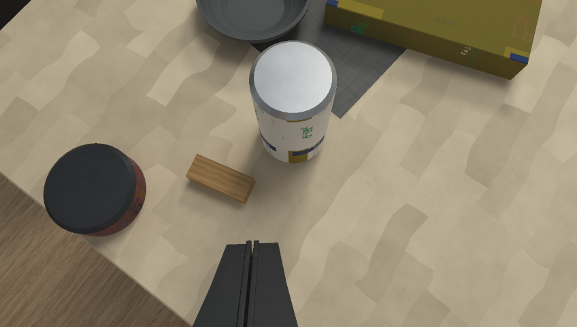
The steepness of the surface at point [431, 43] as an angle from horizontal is 90°.
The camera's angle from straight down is 16°.
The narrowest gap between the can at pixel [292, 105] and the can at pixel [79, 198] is 12 centimeters.
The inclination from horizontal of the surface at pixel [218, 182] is 0°.
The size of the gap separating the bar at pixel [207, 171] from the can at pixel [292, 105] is 3 centimeters.
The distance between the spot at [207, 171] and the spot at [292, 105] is 13 centimeters.
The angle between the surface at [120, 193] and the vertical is 90°.
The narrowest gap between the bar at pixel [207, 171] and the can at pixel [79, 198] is 4 centimeters.
